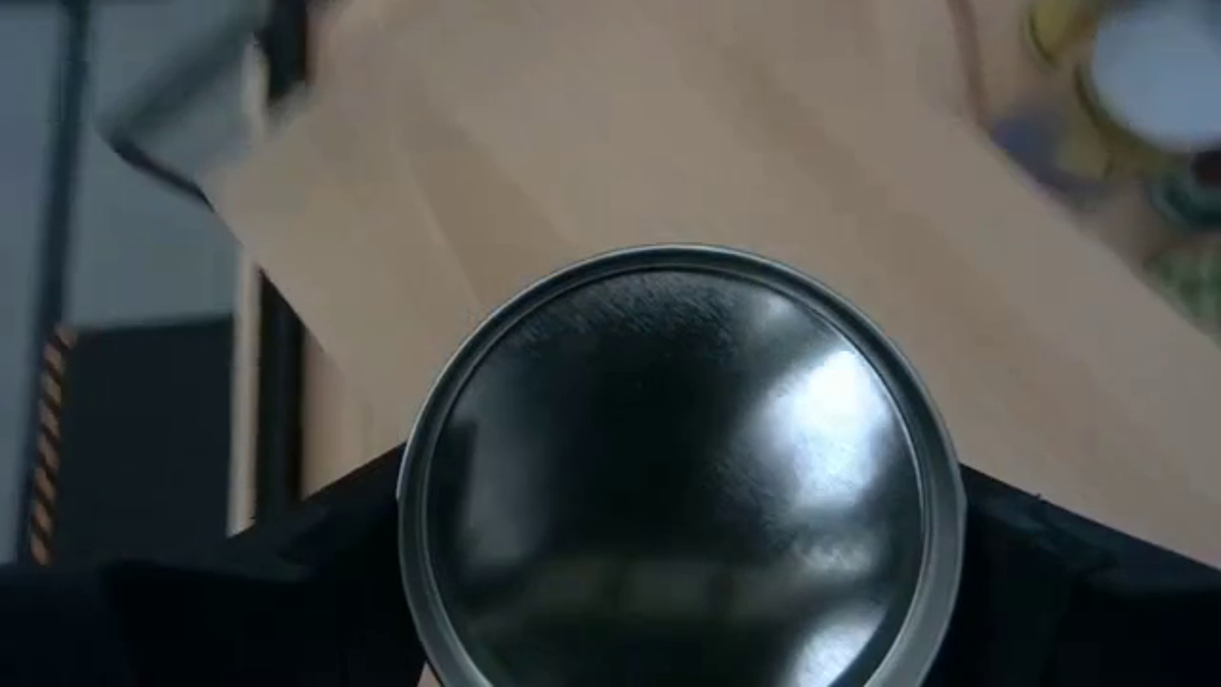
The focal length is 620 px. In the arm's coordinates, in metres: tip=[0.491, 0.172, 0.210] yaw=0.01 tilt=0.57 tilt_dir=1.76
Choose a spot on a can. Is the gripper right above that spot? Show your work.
Can: pixel (680, 476)
Spot straight below the gripper: (671, 457)
Gap right in the picture ≈ 0.002 m
Gap up in the picture ≈ -0.004 m
Picture right, in the arm's axes = (cos(yaw), sin(yaw)) = (cos(0.01), sin(0.01)) = (1.000, 0.010)
Picture up, in the arm's axes = (-sin(yaw), cos(yaw)) = (-0.010, 1.000)
Move = gap right × picture right + gap up × picture up = 0.002 × (1.000, 0.010) + (-0.004) × (-0.010, 1.000) = (0.002, -0.004) m
Target = tip + move = (0.491, 0.172) + (0.002, -0.004) = (0.493, 0.168) m
Length of the move = √(0.002² + (-0.004)²) = 0.004 m
Lined up (within 0.02 m)? 0.004 < 0.02, so yes
